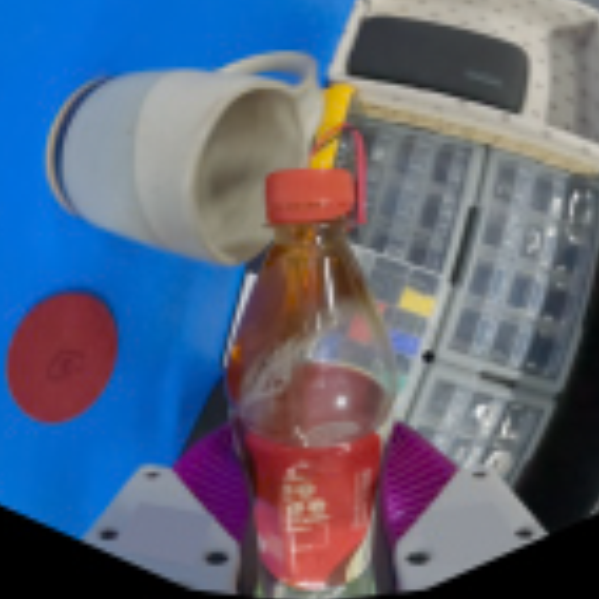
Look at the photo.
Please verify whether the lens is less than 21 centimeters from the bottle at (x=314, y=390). Yes.
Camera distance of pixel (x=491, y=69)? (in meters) 0.302 meters.
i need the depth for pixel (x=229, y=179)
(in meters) 0.166 meters.
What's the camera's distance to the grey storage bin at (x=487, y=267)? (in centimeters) 39.9 centimeters.
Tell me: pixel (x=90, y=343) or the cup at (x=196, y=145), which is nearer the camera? The cup at (x=196, y=145).
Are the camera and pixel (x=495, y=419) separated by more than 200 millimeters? Yes.
